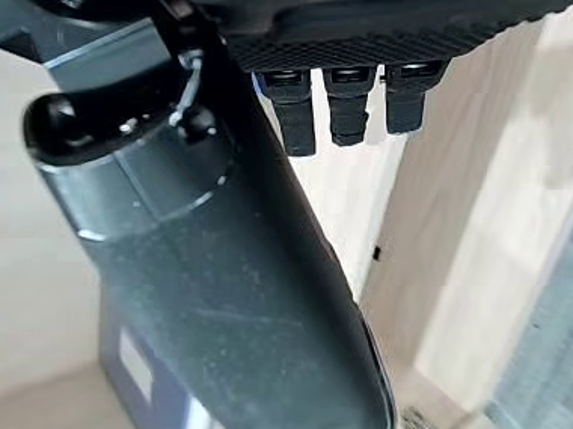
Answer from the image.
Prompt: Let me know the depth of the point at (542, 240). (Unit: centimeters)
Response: Roughly 57.9 cm.

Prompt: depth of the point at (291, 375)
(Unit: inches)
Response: Roughly 3.1 in.

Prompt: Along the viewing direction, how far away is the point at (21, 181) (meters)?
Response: Roughly 0.441 m.

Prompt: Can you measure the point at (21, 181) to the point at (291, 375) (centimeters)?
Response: Roughly 44.5 cm.

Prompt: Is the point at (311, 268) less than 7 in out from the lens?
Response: Yes.

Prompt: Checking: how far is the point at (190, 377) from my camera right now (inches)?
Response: Roughly 3.0 in.

